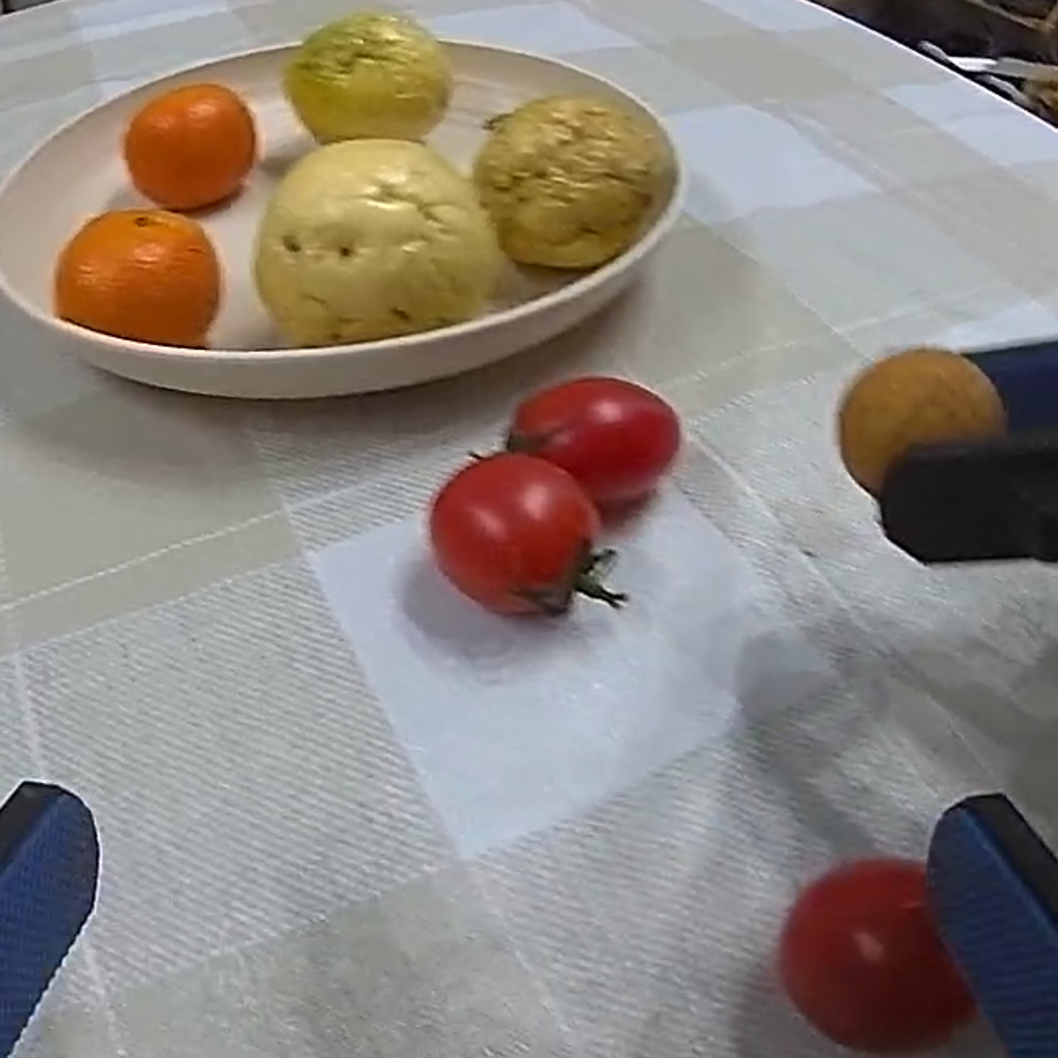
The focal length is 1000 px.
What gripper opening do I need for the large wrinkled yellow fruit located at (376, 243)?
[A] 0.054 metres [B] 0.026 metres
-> A
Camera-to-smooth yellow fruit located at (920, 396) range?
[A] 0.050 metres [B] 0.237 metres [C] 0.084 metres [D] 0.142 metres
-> D
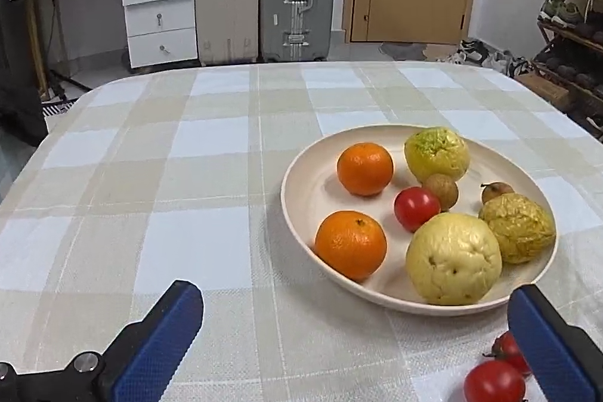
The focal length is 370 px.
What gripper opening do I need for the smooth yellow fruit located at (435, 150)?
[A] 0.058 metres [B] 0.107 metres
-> A
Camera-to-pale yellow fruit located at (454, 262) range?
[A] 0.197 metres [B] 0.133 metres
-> A
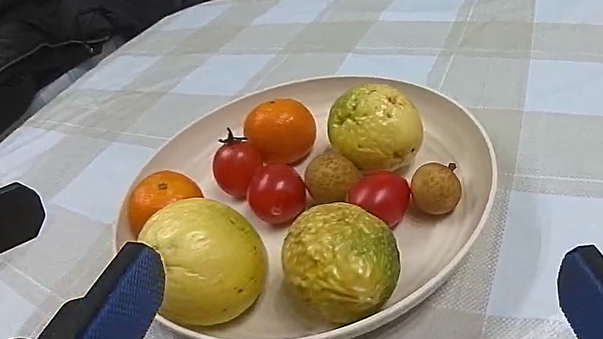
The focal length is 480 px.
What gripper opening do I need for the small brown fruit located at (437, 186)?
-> 0.024 metres
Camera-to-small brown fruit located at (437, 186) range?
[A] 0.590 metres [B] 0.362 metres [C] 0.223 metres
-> C
